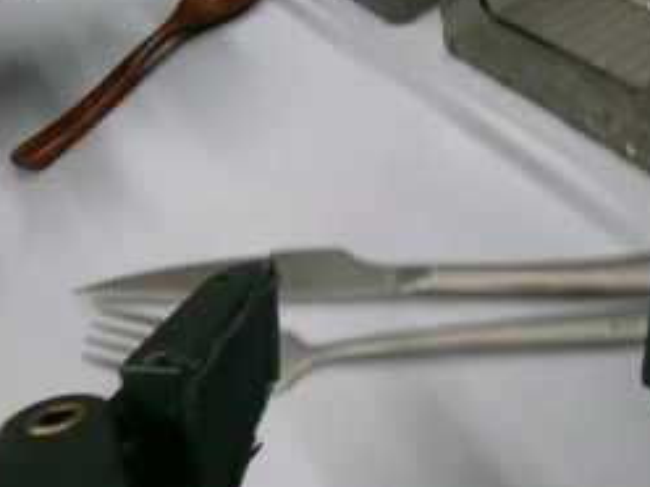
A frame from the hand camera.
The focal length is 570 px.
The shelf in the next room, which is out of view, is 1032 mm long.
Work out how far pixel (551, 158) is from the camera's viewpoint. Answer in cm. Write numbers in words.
twenty-one centimetres
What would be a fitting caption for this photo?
Metal cutlery and a wooden utensil on a white surface, seen past a black gripper.
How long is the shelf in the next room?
The shelf in the next room is 1032 mm long.
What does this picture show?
It shows a serrated knife and a fork lying side by side on a white surface, with a brown wooden utensil at the upper left, part of a grey object at the upper right and a black gripper in the foreground.
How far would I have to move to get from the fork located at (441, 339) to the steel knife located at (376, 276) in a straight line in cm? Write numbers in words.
three centimetres
